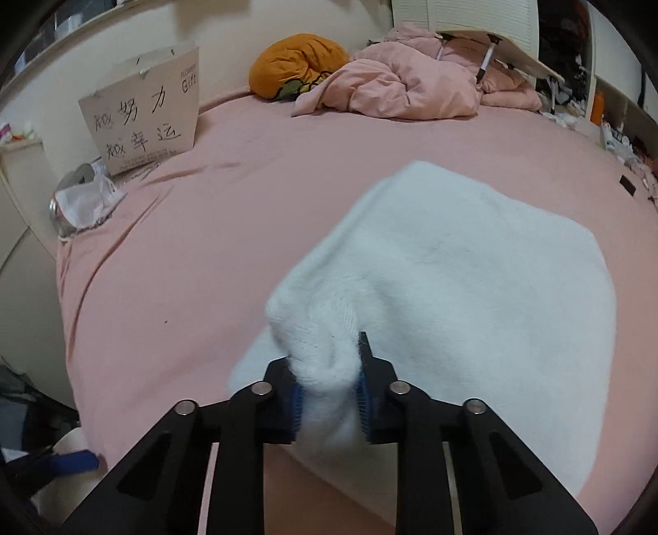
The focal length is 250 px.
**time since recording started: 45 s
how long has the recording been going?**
it's been going for 45 seconds.

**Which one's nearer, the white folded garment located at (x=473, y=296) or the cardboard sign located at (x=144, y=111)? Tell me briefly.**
I'd say the white folded garment.

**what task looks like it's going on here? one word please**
folding

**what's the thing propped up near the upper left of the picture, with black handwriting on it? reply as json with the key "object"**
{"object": "cardboard sign"}

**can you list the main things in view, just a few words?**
white cloth, pink bedding, orange bundle, handwritten sign, black gripper

